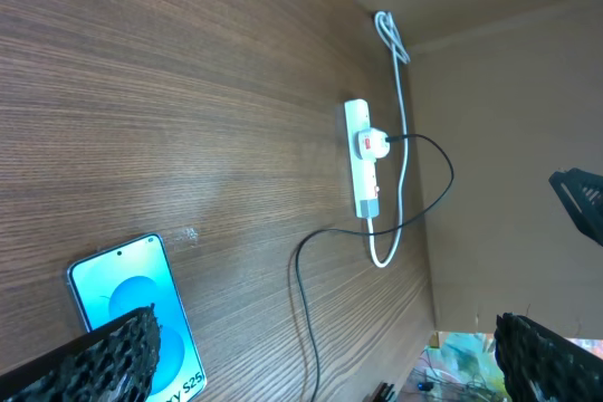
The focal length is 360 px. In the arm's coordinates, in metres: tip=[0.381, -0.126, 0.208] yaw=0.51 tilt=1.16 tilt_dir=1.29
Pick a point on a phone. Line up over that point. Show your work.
Phone: at (120, 279)
Where the gripper would land: (5, 303)
Error right in the image ~ 0.060 m
Error up in the image ~ 0.016 m
Image right, in the arm's axes = (cos(yaw), sin(yaw)) = (cos(0.51), sin(0.51)) = (0.873, 0.488)
Image up, in the arm's axes = (-sin(yaw), cos(yaw)) = (-0.488, 0.873)
Move = error right * image right + error up * image up = 0.060 * (0.873, 0.488) + 0.016 * (-0.488, 0.873) = (0.045, 0.043) m
Target = tip + move = (0.381, -0.126) + (0.045, 0.043) = (0.426, -0.083) m
Distance to move = sqrt(0.045**2 + 0.043**2) = 0.062 m
Lined up to begin with (within 0.02 m)? 0.062 >= 0.02, so no
